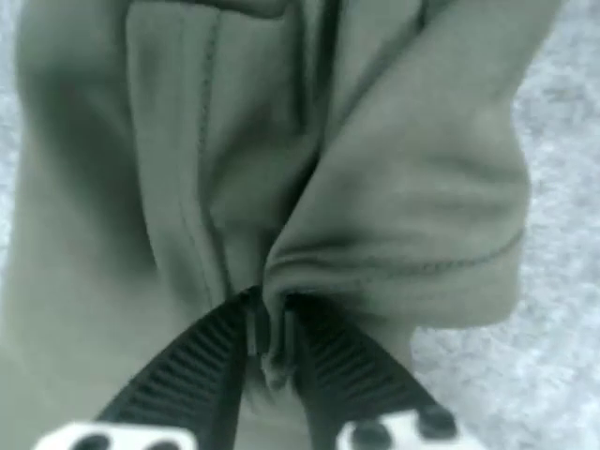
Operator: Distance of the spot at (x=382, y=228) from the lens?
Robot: 11.9 centimetres
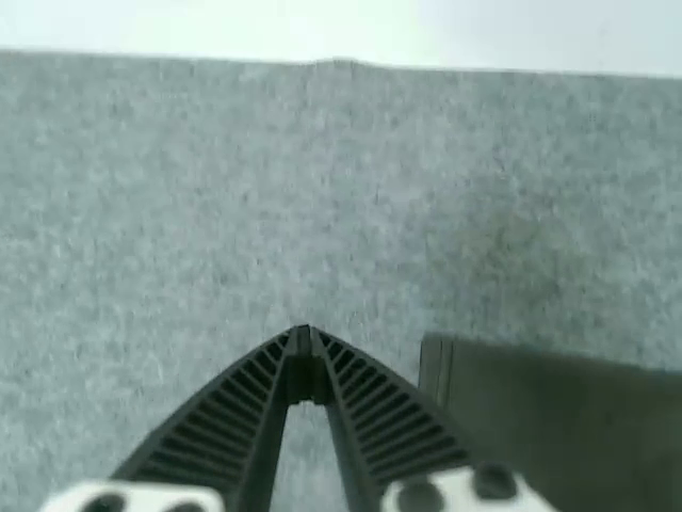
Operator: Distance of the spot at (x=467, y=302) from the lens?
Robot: 31.9 centimetres
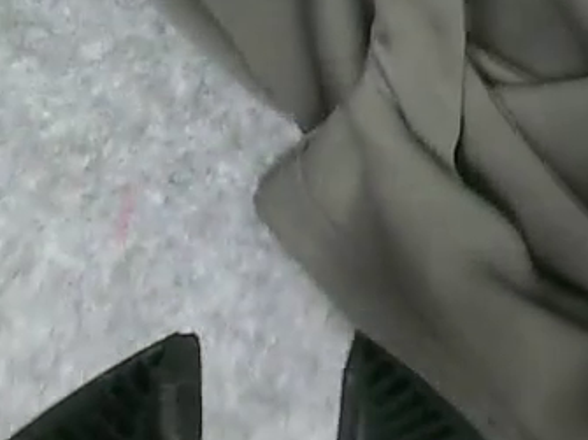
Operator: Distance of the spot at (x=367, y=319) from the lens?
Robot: 20.1 centimetres
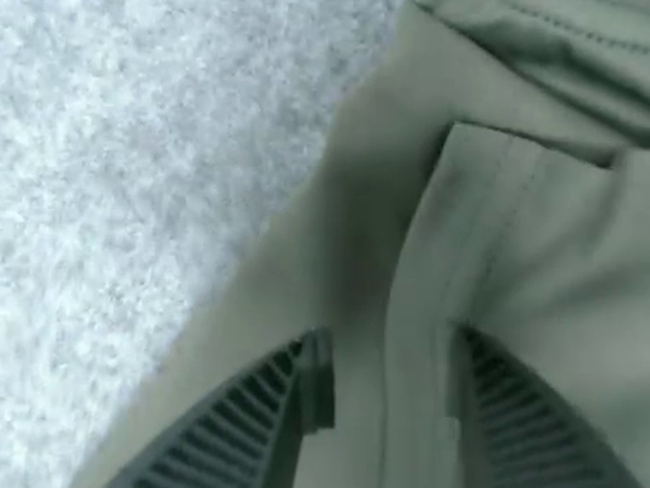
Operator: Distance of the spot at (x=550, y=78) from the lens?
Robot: 13.3 centimetres
